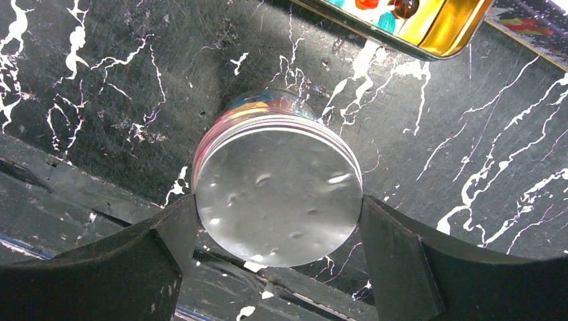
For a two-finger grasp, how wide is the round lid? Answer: ~8.1 cm.
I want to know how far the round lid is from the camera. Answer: ~13.9 cm.
